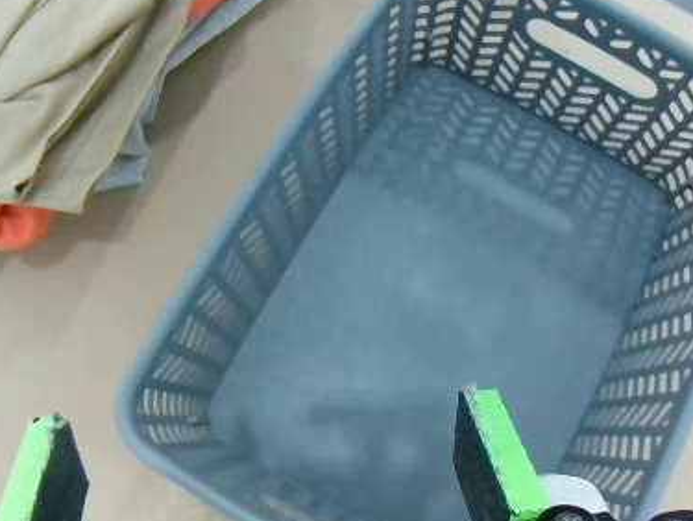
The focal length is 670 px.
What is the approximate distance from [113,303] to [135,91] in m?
0.135

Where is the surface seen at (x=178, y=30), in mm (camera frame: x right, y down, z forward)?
(-94, -125, 348)

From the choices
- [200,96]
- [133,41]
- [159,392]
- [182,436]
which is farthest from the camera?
[200,96]

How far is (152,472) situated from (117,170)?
18.7 centimetres

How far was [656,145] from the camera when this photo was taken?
1.269ft

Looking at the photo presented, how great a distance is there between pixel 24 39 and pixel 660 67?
14.27 inches

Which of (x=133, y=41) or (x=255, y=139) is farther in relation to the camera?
(x=255, y=139)

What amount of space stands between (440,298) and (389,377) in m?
0.057

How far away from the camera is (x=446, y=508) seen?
14.54 inches

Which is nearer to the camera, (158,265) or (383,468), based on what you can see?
(383,468)

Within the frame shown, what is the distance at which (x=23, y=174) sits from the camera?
12.68 inches

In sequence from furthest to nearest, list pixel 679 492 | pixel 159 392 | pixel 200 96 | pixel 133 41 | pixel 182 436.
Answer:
pixel 200 96
pixel 679 492
pixel 133 41
pixel 182 436
pixel 159 392

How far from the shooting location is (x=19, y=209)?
349 millimetres

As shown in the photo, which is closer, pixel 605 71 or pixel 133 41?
pixel 133 41

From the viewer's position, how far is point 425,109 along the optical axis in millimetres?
434

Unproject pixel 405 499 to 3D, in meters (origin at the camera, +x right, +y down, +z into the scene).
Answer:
(0.033, 0.138, 0.371)

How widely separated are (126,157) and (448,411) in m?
0.253

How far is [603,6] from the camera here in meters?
0.320

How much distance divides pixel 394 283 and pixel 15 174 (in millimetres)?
226

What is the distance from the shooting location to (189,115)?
437 millimetres

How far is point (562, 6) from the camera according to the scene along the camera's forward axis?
13.19 inches

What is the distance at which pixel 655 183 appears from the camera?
41.8 cm

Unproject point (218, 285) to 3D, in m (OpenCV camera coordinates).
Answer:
(-0.059, 0.012, 0.308)
